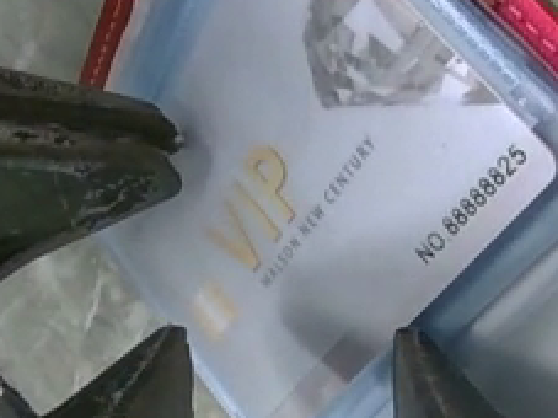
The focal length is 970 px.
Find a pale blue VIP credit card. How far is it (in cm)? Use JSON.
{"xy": [382, 163], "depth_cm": 13.5}
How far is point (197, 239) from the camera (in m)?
0.17
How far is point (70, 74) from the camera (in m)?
0.19
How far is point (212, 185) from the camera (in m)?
0.16
